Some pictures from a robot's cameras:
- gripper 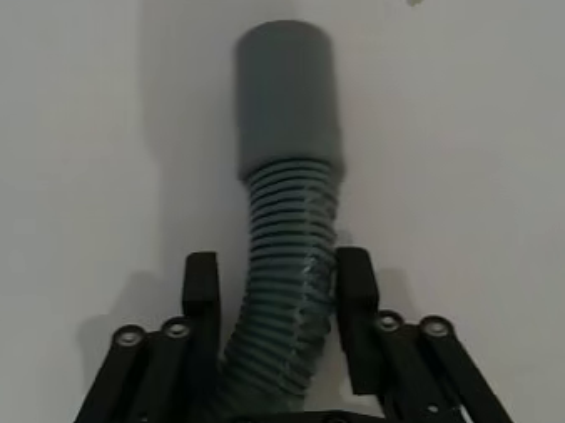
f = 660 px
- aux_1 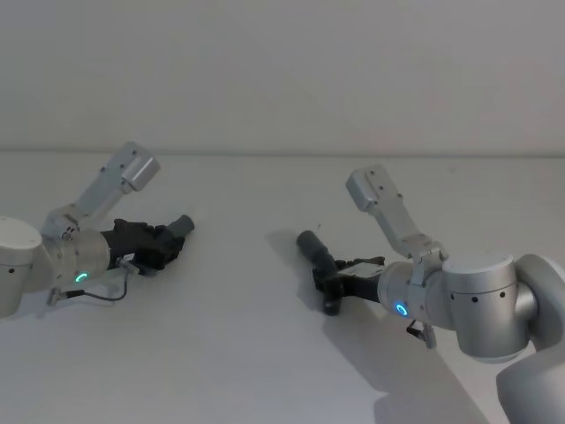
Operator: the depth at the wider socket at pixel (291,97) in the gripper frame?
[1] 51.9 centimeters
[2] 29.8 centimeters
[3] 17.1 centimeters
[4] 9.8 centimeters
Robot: 3
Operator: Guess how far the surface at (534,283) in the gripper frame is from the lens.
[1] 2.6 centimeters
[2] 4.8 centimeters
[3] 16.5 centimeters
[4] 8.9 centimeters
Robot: 3
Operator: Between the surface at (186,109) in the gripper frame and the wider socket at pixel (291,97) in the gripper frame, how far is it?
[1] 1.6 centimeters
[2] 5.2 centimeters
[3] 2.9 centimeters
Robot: 3
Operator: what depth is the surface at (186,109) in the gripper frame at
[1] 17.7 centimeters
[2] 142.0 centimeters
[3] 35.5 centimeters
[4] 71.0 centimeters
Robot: 1
